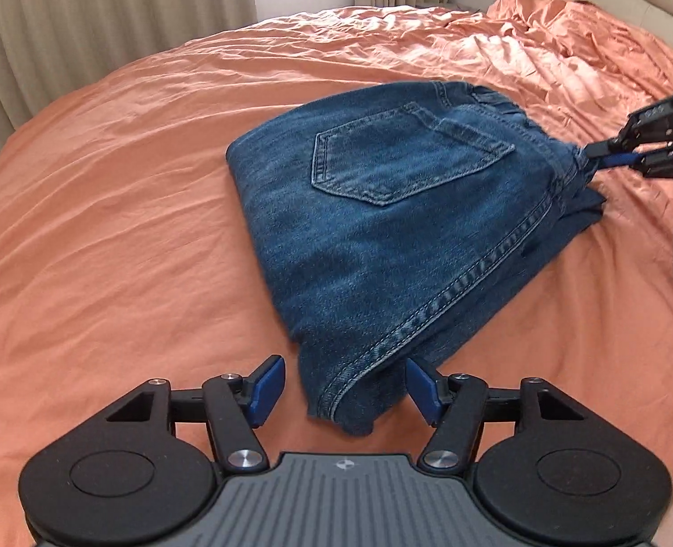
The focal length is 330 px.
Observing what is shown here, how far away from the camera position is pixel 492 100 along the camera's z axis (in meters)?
0.297

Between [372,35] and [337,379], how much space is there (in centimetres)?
69.8

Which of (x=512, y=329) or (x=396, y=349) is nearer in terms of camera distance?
(x=396, y=349)

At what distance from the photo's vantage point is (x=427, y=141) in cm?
25.8

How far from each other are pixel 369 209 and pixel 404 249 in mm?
38

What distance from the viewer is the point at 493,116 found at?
26.3 centimetres

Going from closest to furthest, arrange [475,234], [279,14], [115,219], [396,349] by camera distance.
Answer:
[396,349] → [475,234] → [115,219] → [279,14]

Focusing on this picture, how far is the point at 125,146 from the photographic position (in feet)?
1.118

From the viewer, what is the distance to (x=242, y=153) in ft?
0.952

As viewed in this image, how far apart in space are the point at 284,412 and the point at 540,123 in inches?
17.61

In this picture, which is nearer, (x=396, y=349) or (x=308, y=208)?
(x=396, y=349)

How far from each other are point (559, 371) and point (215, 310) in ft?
0.771

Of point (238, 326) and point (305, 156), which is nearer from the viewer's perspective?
point (238, 326)

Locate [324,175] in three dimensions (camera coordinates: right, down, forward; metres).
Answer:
(-0.009, -0.074, 0.244)

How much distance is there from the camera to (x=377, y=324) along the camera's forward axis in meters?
0.166

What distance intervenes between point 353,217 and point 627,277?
0.253 m

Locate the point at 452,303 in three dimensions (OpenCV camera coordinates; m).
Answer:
(0.063, 0.016, 0.173)

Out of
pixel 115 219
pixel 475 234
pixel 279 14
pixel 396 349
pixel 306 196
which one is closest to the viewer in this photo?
pixel 396 349

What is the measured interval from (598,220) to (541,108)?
9.13 inches

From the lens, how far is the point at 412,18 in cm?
68.9

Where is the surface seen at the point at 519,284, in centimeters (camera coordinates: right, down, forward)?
(12.8, 0.7, 20.8)

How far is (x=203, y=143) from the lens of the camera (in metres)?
0.337

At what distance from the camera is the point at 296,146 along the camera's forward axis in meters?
0.269
